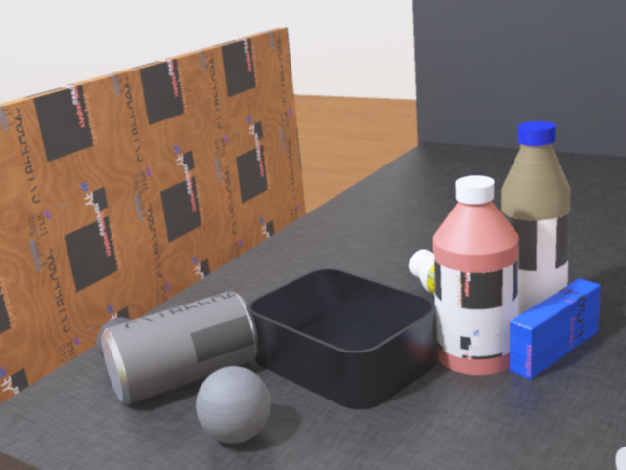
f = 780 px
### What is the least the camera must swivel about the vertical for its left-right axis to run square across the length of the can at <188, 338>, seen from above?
64 deg

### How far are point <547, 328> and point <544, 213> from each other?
9.7 cm

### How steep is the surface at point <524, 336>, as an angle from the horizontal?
90 deg

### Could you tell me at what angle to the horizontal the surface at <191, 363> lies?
88 deg

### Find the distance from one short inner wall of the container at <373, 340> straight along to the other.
14.2 cm

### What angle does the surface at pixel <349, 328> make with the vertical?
90 deg

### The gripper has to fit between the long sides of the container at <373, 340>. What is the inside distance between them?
10.7 cm

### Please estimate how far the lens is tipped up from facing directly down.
68 deg

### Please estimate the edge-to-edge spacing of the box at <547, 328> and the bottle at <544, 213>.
0.7 cm

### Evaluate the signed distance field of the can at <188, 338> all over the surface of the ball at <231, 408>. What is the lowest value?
4.3 cm

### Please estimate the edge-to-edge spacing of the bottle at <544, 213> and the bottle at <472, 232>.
1.8 cm

